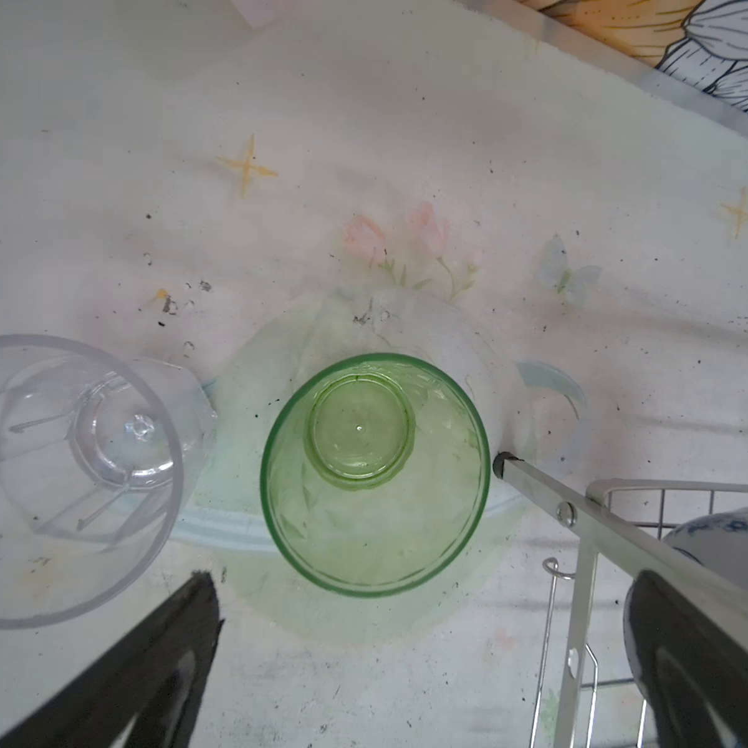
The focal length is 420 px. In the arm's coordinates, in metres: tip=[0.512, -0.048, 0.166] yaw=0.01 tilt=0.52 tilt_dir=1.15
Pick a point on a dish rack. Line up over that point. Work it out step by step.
Dish rack: pixel (618, 538)
Going straight down, the gripper lands at: (361, 456)
Error right in the picture ~ 0.081 m
Error up in the picture ~ -0.009 m
Picture right, in the arm's axes = (cos(yaw), sin(yaw)) = (cos(0.01), sin(0.01)) = (1.000, 0.010)
Picture up, in the arm's axes = (-sin(yaw), cos(yaw)) = (-0.010, 1.000)
Move = error right * picture right + error up * picture up = 0.081 * (1.000, 0.010) + (-0.009) * (-0.010, 1.000) = (0.081, -0.008) m
Goal = tip + move = (0.512, -0.048) + (0.081, -0.008) = (0.593, -0.056) m
Distance to move = sqrt(0.081**2 + (-0.008)**2) = 0.081 m
Lined up before the move (within 0.02 m)? 0.081 >= 0.02, so no
